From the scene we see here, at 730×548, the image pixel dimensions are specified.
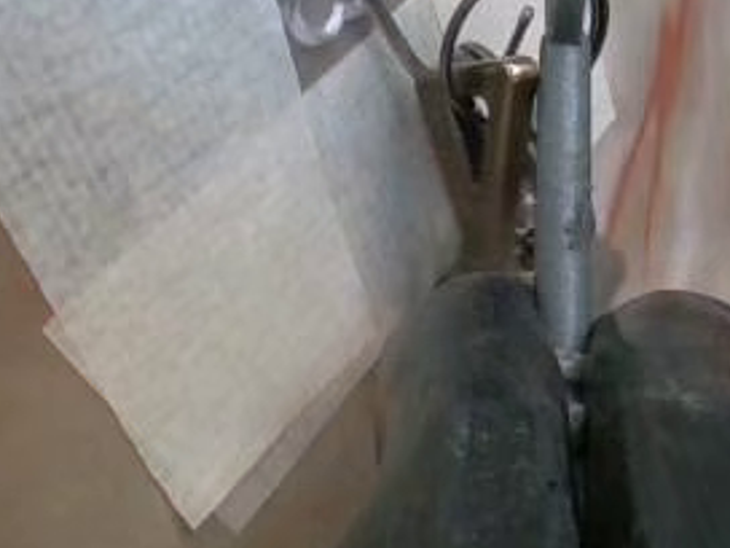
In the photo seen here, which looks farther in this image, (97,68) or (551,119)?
(551,119)

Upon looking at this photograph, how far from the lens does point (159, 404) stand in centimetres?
10.3

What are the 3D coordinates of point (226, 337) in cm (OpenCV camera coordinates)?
(-1.4, 0.6, 10.9)

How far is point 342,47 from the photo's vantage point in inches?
4.57

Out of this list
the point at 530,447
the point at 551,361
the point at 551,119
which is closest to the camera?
the point at 530,447

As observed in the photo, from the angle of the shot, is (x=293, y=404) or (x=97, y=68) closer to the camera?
(x=97, y=68)

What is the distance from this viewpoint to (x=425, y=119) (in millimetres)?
129

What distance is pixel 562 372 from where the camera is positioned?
0.101 metres

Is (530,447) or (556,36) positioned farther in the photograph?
(556,36)

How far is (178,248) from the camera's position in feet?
0.335

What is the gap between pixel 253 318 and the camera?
0.112 meters

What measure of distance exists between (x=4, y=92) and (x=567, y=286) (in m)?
0.055

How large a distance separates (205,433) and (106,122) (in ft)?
0.107

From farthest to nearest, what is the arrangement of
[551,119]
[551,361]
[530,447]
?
1. [551,119]
2. [551,361]
3. [530,447]

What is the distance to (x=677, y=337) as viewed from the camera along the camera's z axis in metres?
0.090

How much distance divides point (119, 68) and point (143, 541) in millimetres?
44

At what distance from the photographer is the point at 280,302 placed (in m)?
0.115

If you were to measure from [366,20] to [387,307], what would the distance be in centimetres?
3.3

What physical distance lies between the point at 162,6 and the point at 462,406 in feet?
0.145

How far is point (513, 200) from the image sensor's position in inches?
5.16

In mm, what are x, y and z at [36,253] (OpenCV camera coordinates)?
(-26, -2, 90)

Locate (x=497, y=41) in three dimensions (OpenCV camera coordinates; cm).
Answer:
(1.7, -3.0, 13.9)

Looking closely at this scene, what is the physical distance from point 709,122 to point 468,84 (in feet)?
0.322
